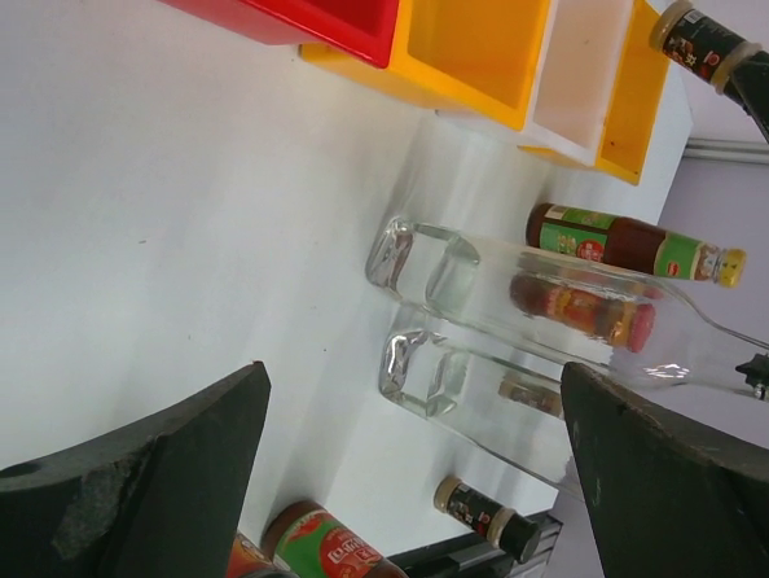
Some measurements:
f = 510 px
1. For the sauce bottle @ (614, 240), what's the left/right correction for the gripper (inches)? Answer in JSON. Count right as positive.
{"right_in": 7.2}
